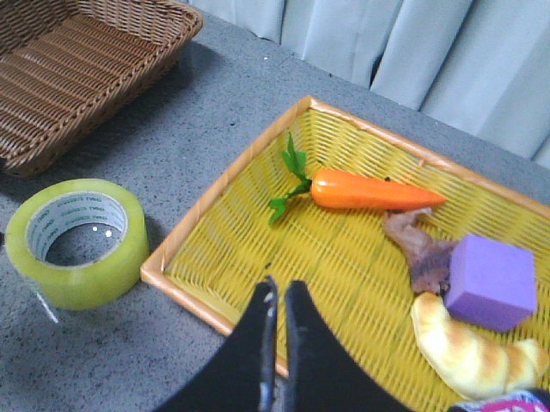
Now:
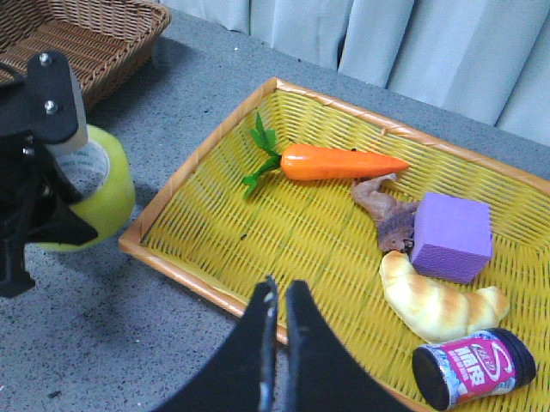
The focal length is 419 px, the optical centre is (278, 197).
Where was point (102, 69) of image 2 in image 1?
[130, 74]
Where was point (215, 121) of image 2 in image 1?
[241, 135]
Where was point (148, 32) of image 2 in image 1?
[179, 37]
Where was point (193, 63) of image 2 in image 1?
[221, 71]
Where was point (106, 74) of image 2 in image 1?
[133, 80]
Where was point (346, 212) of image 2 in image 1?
[376, 244]
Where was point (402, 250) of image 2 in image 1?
[437, 293]
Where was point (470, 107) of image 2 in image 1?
[507, 138]
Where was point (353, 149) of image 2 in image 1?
[387, 178]
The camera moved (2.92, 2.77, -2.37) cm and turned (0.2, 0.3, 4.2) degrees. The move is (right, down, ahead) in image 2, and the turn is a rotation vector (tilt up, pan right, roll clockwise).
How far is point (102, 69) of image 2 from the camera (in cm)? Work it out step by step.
Same point in image 1: (130, 74)
Lens distortion: small
Corrected for the turn = (130, 74) rotated by (-0.2, -0.3, -4.2) degrees = (119, 87)
Shift in y = 87 - 69 = 18 px
Pixels from centre = 87 - 197 = -110 px
Depth = (focal length × move down - pixels from centre × move ahead) / shift = (419 × 2.77 - (-110) × (-2.37)) / 18 = (1160.63 - 260.7) / 18 = 899.93 / 18 = 50.0 cm
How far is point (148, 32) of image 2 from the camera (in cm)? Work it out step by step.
Same point in image 1: (179, 37)
Lens distortion: small
Corrected for the turn = (179, 37) rotated by (-0.2, -0.3, -4.2) degrees = (165, 46)
Shift in x = 165 - 148 = 17 px
Pixels from centre = 165 - 278 = -113 px
Depth = (focal length × move right - pixels from centre × move ahead) / shift = (419 × 2.92 - (-113) × (-2.37)) / 17 = (1223.48 - 267.81) / 17 = 955.67 / 17 = 56.2 cm
